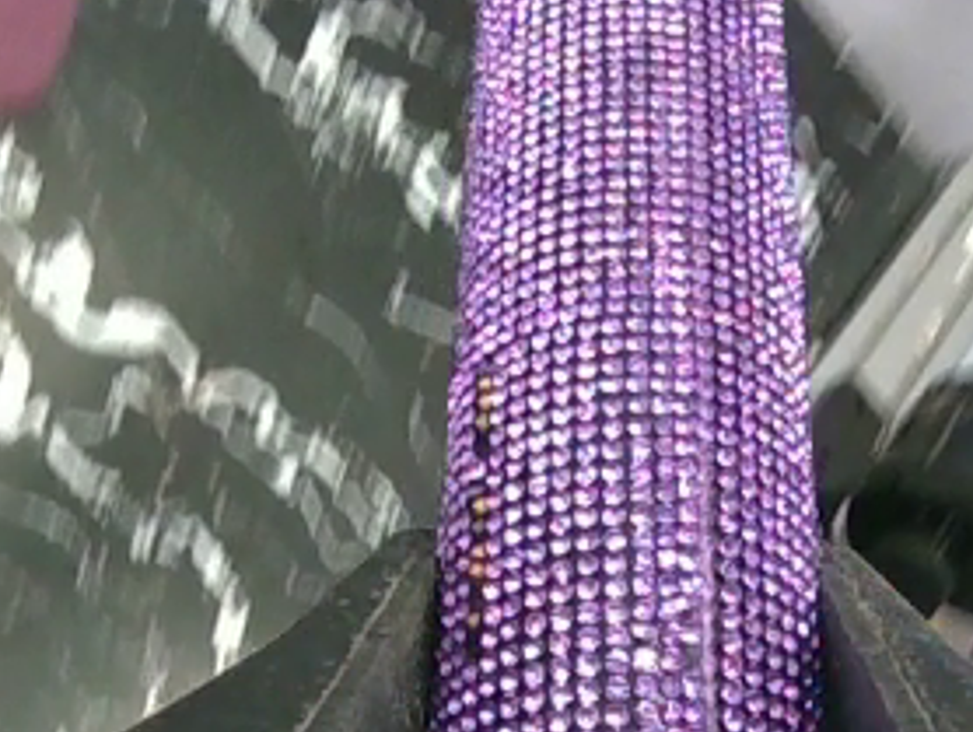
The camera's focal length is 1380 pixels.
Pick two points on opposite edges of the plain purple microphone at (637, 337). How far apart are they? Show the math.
Physical span ≈ 3.4 cm
Opposite edges: (460, 337), (806, 337)
Span in pixels = 806 − 460 = 346 px
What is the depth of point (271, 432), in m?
0.474
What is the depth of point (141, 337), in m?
0.454
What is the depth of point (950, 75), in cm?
72.9
